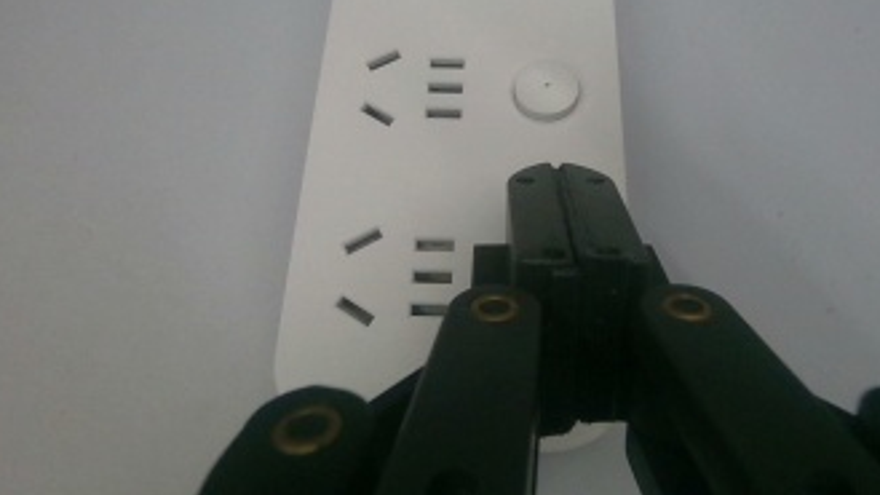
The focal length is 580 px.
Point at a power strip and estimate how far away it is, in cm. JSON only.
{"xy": [469, 92], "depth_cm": 12.8}
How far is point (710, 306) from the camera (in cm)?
6.9
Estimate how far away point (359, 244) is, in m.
0.114
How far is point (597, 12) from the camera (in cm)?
13.6
